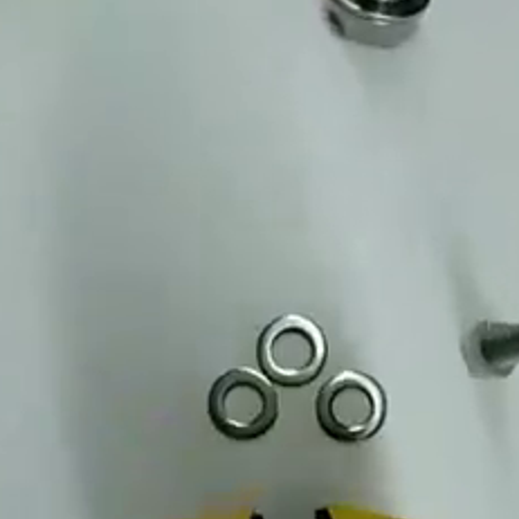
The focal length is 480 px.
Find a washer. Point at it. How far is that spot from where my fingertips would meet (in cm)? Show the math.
Where the fingertips would meet: at (310, 498), depth ≈ 12.8 cm
Washer: at (293, 324), depth ≈ 13.4 cm
Ahead = object depth − fingertip depth = 13.4 − 12.8 = 0.6 cm
Right of the fingertips ≈ -0.5 cm
Down from the fingertips ≈ -4.9 cm
Distance = √(ahead² + right² + down²) = √(0.6² + (-0.5)² + (-4.9)²) = 5.0 cm
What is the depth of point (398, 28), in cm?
14.1
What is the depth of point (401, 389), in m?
0.130
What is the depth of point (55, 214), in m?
0.145
